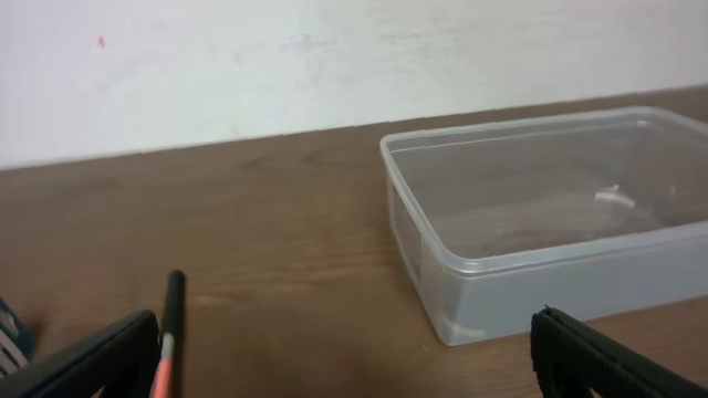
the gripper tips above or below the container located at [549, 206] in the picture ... Below.
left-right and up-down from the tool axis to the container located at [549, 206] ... 22.2 cm to the right, 11.6 cm down.
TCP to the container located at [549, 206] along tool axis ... 29.7 cm.
